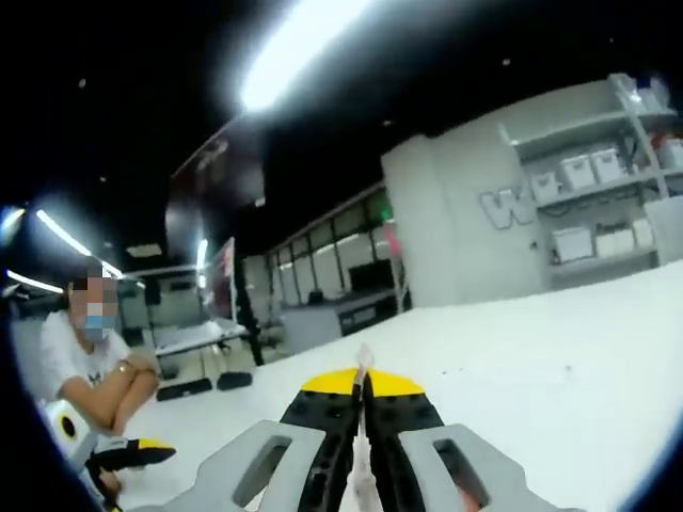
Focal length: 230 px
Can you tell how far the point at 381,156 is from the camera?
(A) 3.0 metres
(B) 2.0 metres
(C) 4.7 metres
A
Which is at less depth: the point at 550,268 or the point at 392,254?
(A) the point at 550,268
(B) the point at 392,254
A
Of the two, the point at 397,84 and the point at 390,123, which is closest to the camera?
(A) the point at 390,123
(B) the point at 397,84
B
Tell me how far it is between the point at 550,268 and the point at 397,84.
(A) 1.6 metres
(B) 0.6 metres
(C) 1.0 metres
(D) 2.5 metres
D
